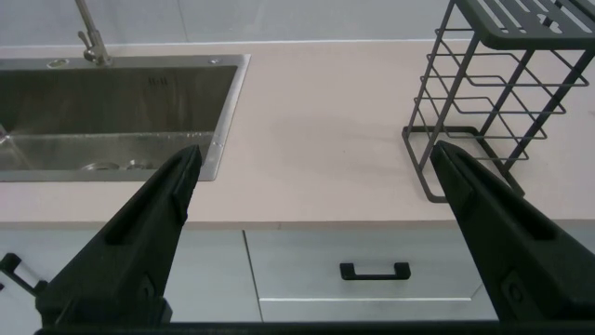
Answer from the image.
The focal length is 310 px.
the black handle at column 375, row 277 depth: 16.7 inches
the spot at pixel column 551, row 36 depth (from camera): 9.7 inches
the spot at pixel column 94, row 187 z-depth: 15.2 inches
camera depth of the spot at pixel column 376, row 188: 14.8 inches
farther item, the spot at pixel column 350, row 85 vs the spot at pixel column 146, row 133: The spot at pixel column 146, row 133
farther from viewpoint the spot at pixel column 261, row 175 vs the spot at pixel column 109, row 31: The spot at pixel column 109, row 31
